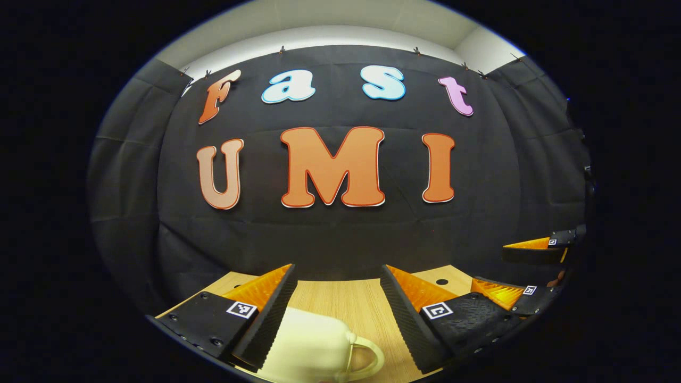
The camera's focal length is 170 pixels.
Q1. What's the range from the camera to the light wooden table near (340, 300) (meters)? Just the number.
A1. 0.538

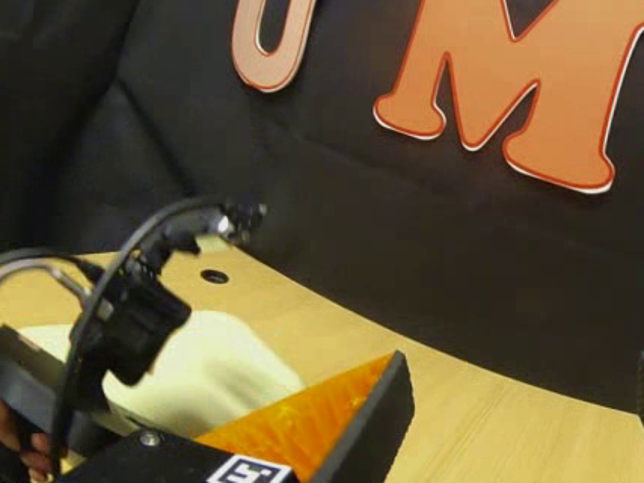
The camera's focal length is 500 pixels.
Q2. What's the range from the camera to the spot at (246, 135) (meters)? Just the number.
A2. 0.884

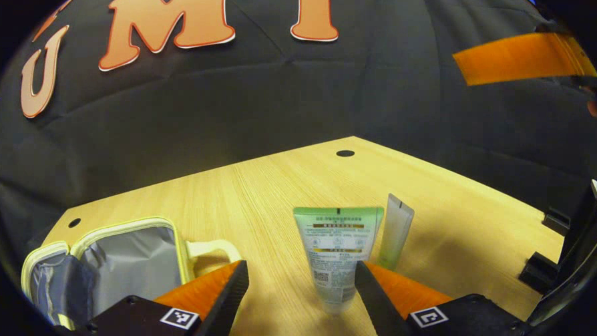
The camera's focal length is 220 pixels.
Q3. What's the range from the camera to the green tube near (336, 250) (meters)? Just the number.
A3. 0.134

